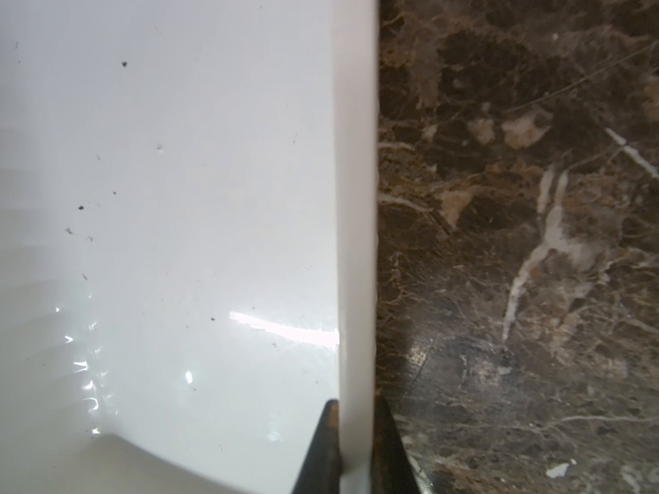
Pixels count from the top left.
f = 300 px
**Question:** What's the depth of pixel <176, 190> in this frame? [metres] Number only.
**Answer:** 0.146

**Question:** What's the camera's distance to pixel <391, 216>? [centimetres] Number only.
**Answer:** 13.2

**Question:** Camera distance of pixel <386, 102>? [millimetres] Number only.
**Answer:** 122

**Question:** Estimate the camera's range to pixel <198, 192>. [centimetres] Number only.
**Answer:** 14.2

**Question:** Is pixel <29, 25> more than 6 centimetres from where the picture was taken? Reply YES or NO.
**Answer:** YES

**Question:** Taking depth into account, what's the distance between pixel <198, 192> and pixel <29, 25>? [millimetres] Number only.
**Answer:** 108

